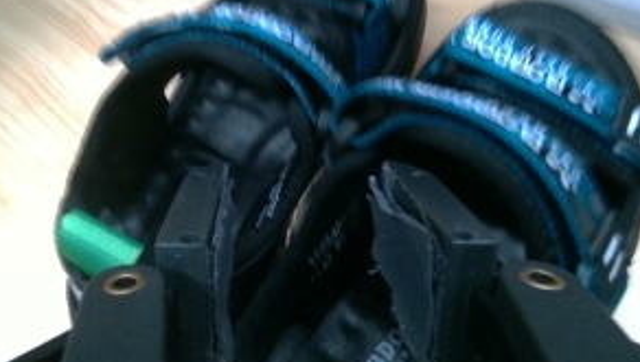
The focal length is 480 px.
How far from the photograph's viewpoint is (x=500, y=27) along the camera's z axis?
140 mm

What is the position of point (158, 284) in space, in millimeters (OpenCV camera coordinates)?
(-23, 14, 65)

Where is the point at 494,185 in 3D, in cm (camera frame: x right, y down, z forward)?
(3.3, 0.1, 9.6)

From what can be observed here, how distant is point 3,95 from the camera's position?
223 millimetres

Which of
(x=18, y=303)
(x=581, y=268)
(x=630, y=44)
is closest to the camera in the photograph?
(x=581, y=268)

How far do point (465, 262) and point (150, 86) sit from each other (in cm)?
10.0

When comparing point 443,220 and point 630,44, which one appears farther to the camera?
point 630,44

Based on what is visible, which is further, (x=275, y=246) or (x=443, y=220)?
(x=275, y=246)

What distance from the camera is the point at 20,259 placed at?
0.620 ft

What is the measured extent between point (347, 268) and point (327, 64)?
0.054 meters

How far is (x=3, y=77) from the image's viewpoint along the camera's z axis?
0.748 feet

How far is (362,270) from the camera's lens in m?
0.137

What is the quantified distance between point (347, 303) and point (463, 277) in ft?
0.203

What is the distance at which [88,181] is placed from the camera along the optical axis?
0.125m

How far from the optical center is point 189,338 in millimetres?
74

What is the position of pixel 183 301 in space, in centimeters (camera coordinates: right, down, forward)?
(-2.1, 1.9, 7.2)

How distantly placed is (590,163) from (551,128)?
12mm

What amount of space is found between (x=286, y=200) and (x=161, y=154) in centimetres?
8.0

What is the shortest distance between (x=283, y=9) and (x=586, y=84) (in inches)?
3.52

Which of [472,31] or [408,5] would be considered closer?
[472,31]

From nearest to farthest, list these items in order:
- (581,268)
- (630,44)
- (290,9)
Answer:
(581,268), (290,9), (630,44)

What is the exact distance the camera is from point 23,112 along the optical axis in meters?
0.218

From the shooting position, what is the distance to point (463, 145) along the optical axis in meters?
0.094
